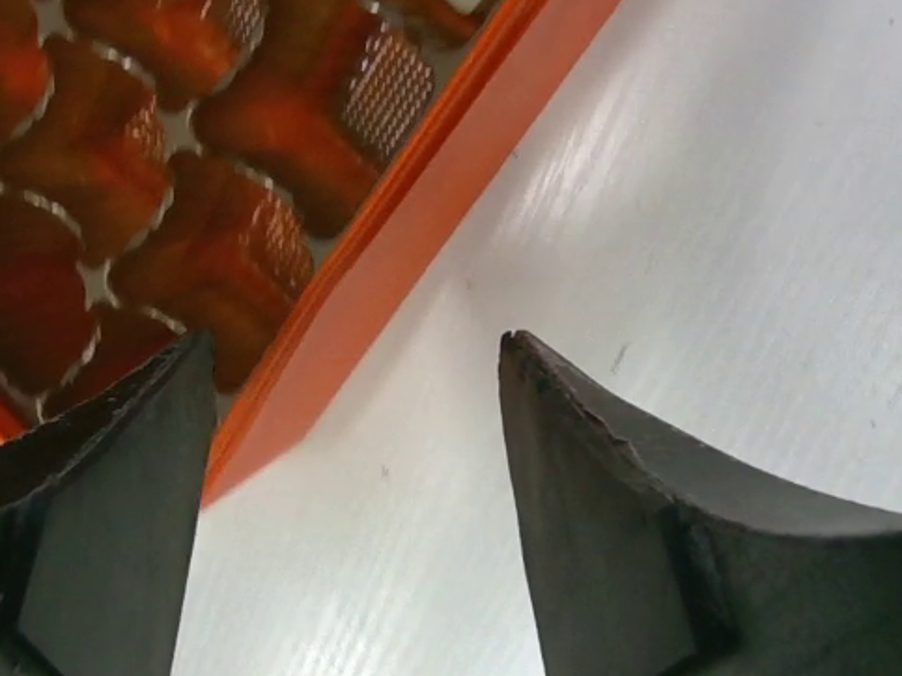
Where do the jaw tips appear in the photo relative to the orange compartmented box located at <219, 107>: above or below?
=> In the photo, the jaw tips are below the orange compartmented box located at <219, 107>.
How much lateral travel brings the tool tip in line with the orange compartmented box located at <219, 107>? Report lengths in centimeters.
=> Best guess: 2.8 cm to the left.
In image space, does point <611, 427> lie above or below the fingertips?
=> In the picture, point <611, 427> is below the fingertips.
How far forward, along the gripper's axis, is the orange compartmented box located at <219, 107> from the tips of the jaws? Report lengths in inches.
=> The orange compartmented box located at <219, 107> is 2.0 in ahead.
